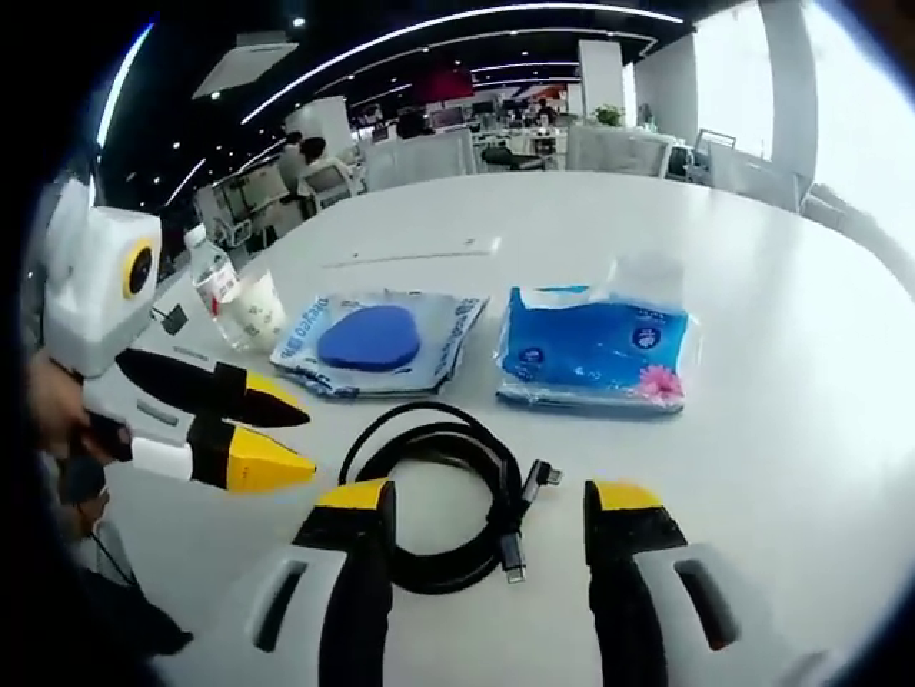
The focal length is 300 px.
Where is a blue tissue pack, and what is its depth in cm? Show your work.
Pixel: (574, 349)
Endpoints: (589, 406), (595, 300)
Size in the image = √((595 - 589)² + (406 - 300)²) = 106 px
Actual size ≈ 7.2 cm
Distance from the camera = focal length · actual size / size in the image = 300 · 7.2 / 106 = 20.4 cm
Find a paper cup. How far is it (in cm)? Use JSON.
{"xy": [255, 307], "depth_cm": 26.4}
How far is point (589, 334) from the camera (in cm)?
20.1
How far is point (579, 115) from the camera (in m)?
3.69
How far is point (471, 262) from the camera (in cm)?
38.2
